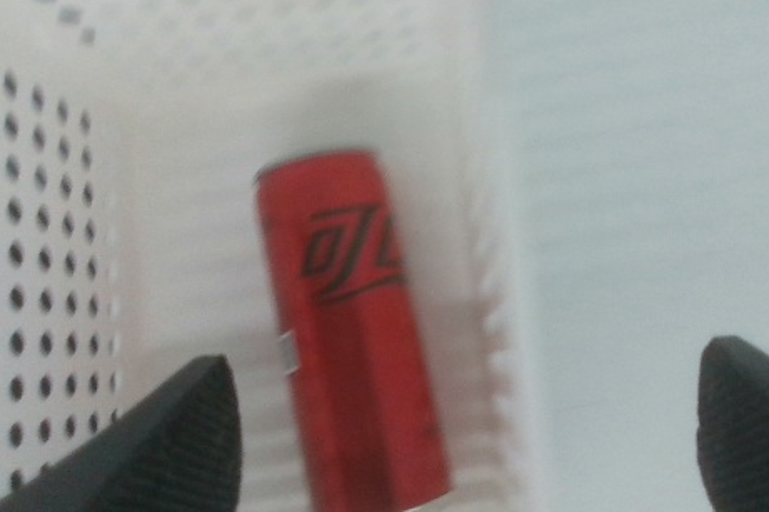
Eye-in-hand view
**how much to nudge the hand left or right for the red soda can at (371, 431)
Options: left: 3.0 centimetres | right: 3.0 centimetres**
left: 3.0 centimetres

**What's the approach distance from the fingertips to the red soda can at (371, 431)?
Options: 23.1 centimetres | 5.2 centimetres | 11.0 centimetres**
11.0 centimetres

